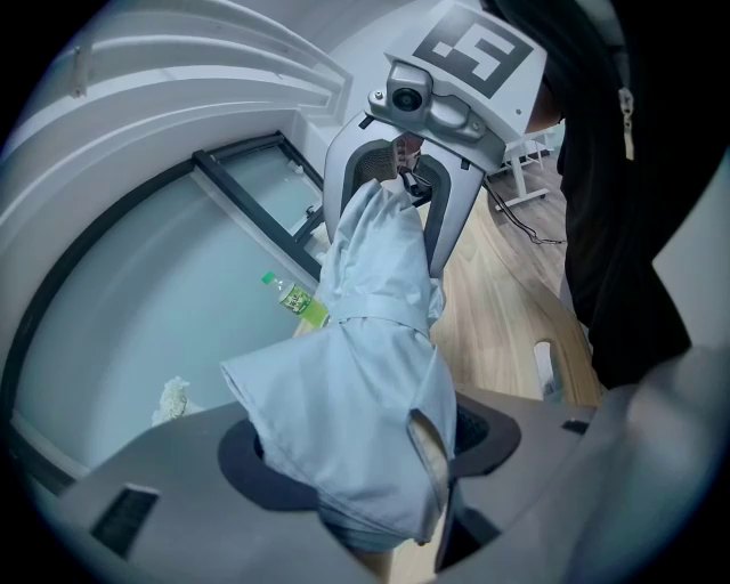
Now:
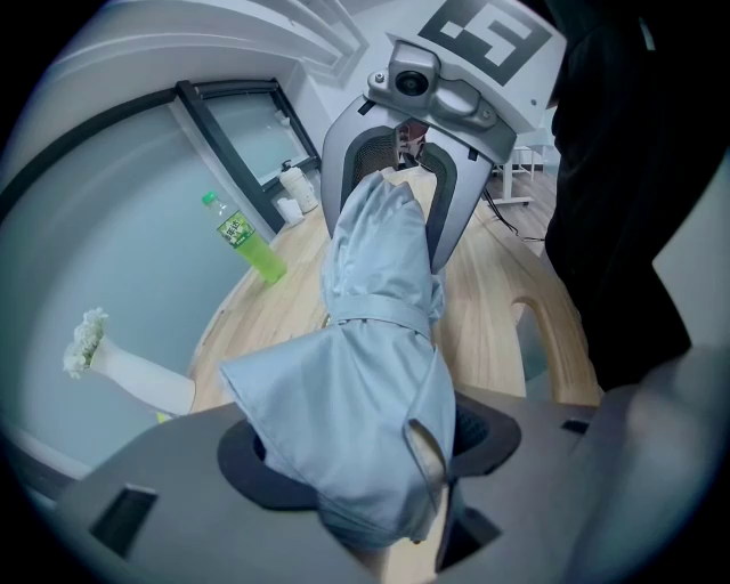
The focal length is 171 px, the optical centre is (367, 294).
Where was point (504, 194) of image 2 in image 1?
[519, 191]
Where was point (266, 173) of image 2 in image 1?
[294, 223]
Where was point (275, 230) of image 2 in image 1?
[315, 277]
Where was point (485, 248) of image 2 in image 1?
[510, 294]
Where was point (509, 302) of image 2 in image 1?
[532, 346]
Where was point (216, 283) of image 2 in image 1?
[267, 331]
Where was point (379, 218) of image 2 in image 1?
moved
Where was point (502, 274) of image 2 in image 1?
[526, 319]
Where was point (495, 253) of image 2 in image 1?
[519, 299]
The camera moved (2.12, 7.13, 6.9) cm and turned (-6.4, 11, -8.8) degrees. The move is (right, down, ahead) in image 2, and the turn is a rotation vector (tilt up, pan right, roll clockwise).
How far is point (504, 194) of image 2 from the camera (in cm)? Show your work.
Match in image 1: (519, 191)
Lens distortion: too large to triangulate
Estimated depth ≈ 120.3 cm
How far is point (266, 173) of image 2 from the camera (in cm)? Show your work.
Match in image 1: (294, 223)
Lens distortion: too large to triangulate
Estimated depth ≈ 95.3 cm
